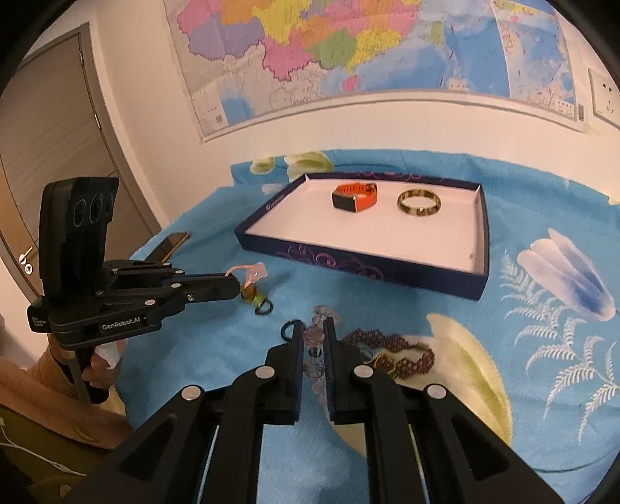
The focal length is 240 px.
So how far away from us is pixel (400, 115) in this picture (centimetres)? Round it.
33
Need depth of pixel (245, 143) from the camera. In centimetres, please. Round it.
55
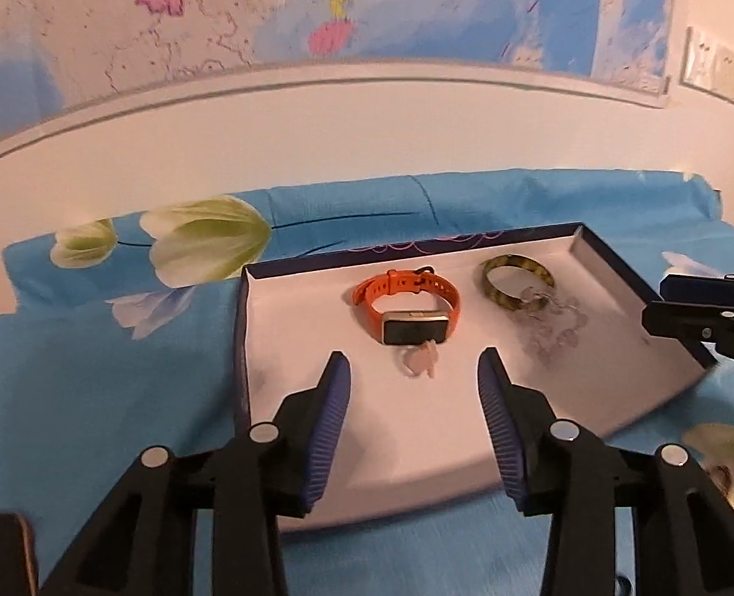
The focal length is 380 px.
So how far away from us is pixel (269, 221) in this picture (centimetres)? Round it.
33
Need depth of pixel (224, 210) from the camera. In centimetres, please. Round it.
32
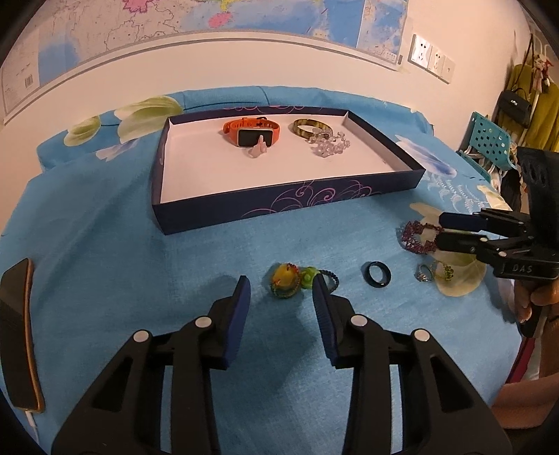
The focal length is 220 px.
So how far away from us is pixel (355, 86) in this picture (centimetres)? Round it.
39
Need depth of pixel (458, 197) from the camera. In centimetres, please. Round it.
26
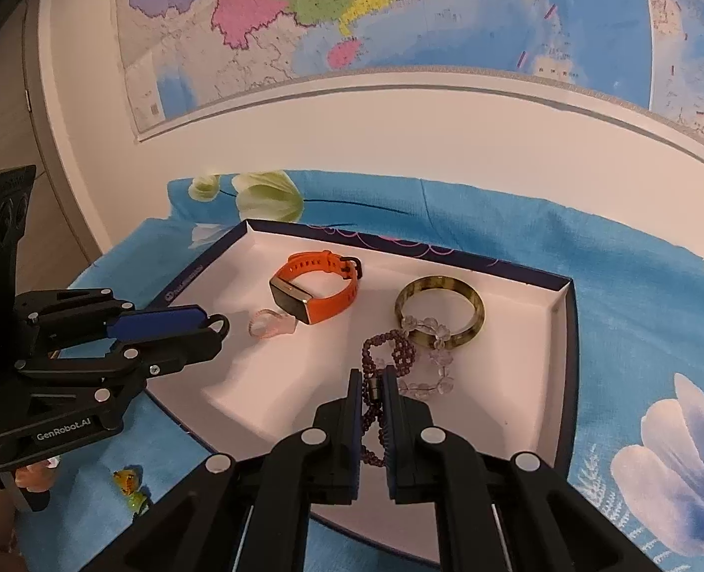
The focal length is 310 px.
So how far away from us is pixel (290, 101) in this picture (centimetres)? Round it.
29
Need depth of pixel (129, 152) from the camera. In centimetres, please. Round it.
52
